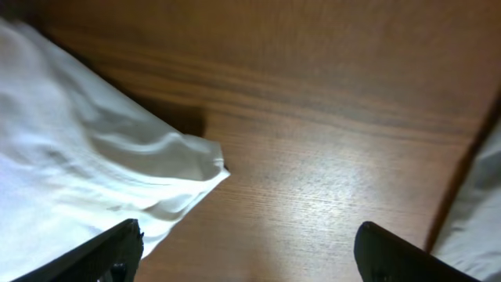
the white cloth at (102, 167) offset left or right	left by 11cm
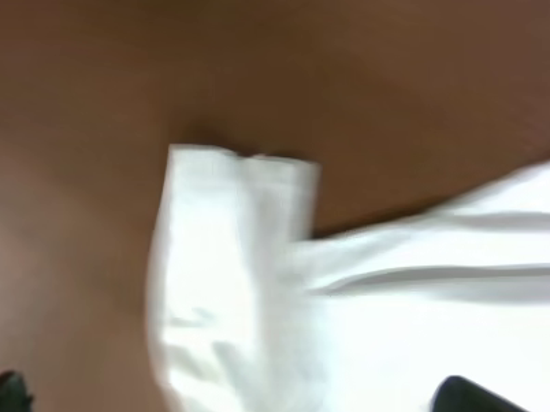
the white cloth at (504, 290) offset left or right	right by 17cm
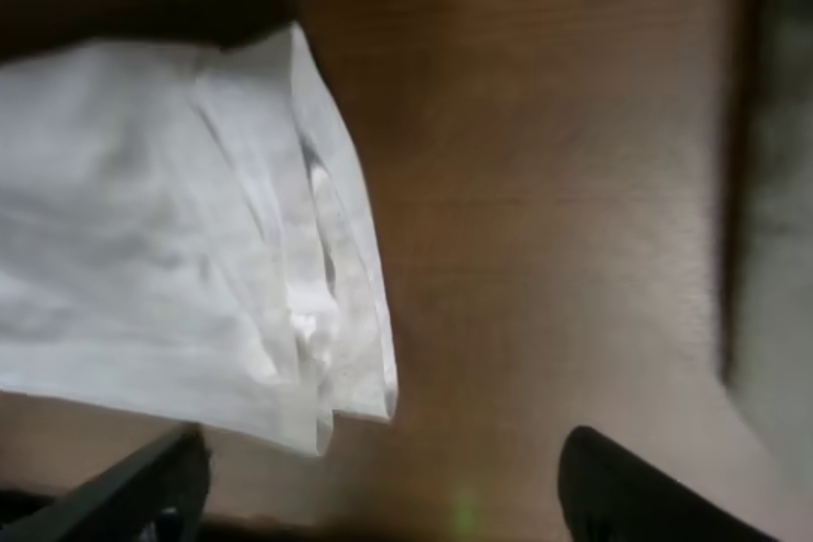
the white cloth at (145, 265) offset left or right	left by 9cm
